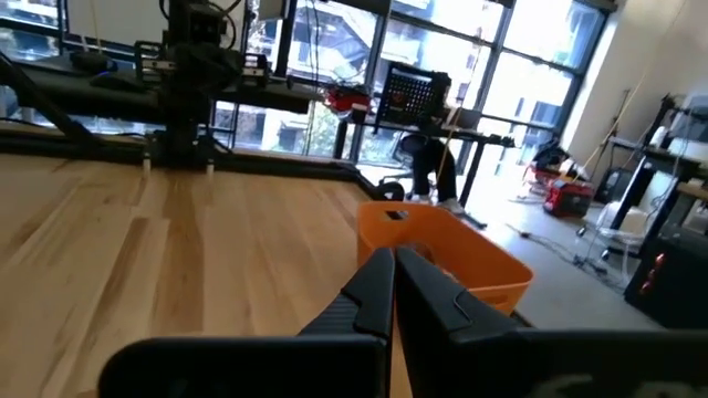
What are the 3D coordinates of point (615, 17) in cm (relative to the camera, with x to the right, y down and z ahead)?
(301.4, -215.9, 421.1)

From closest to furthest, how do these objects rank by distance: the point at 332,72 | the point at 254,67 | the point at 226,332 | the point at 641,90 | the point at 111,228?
the point at 226,332 → the point at 111,228 → the point at 254,67 → the point at 332,72 → the point at 641,90

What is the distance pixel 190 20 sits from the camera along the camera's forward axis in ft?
1.649

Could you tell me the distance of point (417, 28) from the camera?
12.253 feet

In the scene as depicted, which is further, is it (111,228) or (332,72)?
(332,72)

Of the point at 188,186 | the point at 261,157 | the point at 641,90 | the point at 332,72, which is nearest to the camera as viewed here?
the point at 188,186

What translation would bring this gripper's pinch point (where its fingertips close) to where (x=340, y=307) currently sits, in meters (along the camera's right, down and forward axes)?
(-0.014, 0.002, -0.042)

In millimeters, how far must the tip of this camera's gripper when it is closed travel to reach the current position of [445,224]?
423

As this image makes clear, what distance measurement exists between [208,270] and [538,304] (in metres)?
2.185

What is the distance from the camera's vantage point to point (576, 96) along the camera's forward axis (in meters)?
4.559

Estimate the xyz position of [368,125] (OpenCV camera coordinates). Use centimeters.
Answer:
(5.9, -52.5, 255.3)

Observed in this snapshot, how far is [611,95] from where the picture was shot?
175.41 inches

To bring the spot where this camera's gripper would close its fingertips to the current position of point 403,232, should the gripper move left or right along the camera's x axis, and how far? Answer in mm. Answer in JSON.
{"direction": "right", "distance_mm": 51}

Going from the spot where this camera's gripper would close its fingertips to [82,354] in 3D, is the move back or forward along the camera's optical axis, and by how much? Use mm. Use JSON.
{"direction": "forward", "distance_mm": 163}

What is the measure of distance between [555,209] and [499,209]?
24.87 inches

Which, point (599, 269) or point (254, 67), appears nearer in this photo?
point (254, 67)

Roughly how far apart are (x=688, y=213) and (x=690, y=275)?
2.104 ft

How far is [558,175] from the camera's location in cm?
411.7

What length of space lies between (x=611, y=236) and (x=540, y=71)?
7.194 feet

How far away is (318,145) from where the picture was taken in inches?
134.64

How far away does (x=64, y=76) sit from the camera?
90.1cm

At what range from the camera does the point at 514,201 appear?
4141 millimetres

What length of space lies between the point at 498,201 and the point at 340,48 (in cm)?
235.1

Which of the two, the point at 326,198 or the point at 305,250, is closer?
the point at 305,250

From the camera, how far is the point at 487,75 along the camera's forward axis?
4221 mm

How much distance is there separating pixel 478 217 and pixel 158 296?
3353 millimetres

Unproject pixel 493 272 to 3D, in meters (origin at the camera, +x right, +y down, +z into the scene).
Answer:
(0.157, 0.086, 0.424)
